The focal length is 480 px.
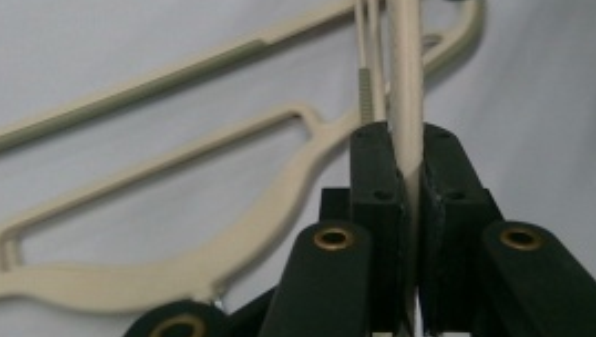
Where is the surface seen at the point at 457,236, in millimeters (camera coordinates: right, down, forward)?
(26, 11, 78)

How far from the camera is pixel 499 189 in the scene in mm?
218

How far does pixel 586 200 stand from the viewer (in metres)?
0.211

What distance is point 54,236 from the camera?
229mm

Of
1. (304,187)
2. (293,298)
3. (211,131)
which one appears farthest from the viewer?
(211,131)

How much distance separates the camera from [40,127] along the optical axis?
257 mm

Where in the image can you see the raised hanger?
[406,80]

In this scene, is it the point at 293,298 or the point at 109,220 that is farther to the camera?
the point at 109,220

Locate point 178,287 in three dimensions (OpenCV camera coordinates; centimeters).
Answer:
(-4.9, 4.9, 20.8)

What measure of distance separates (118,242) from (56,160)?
6.0 centimetres

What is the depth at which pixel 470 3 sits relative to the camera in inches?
10.68

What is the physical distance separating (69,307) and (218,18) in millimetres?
176

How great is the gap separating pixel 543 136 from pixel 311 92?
123 mm

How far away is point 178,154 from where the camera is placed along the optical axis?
0.241 m

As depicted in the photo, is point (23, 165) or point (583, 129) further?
point (23, 165)

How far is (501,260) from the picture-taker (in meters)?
0.066

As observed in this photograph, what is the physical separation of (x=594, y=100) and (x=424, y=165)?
0.201 meters

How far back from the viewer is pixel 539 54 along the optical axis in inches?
10.16
